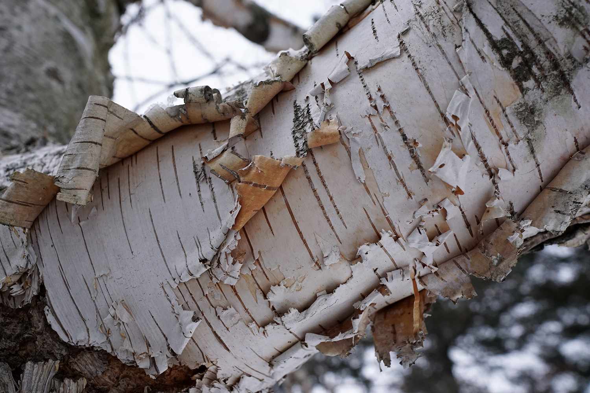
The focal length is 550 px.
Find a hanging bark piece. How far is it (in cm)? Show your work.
Pixel: (401, 330)
Edges: (384, 363), (422, 290)
Size in pixels = sqrt((422 - 384)^2 + (363 - 290)^2) = 82 px
Actual size ≈ 6.0 cm
Depth = focal length * actual size / size in pixels = 550 * 6.0 / 82 = 40.2 cm
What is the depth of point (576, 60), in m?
0.324
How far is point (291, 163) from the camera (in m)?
0.344
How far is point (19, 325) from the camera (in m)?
0.386
